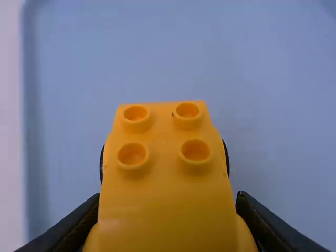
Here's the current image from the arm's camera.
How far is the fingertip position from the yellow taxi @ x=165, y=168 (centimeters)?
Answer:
About 3.9 centimeters from the yellow taxi @ x=165, y=168.
